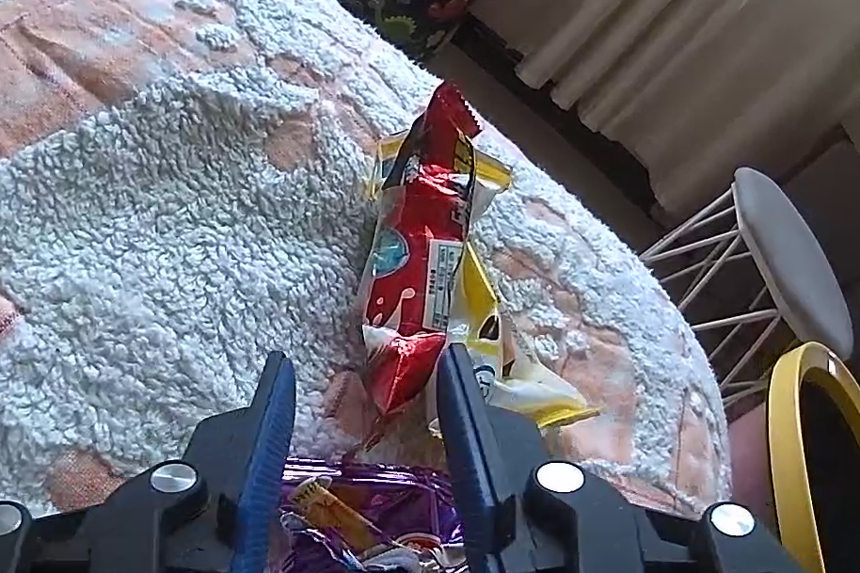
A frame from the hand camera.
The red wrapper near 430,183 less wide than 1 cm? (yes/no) no
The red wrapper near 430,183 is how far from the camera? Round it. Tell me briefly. Looks like 15 cm.
